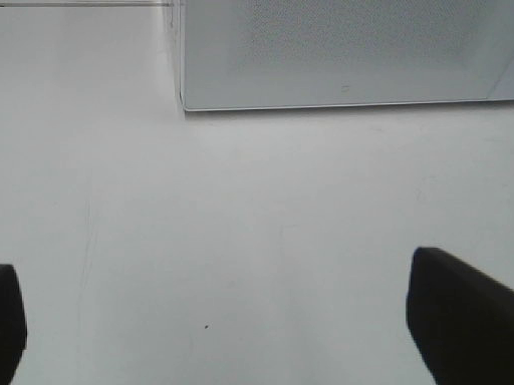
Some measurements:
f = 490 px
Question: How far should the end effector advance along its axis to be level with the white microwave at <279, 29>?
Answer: 0.389 metres.

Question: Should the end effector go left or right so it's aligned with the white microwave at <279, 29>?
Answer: Right.

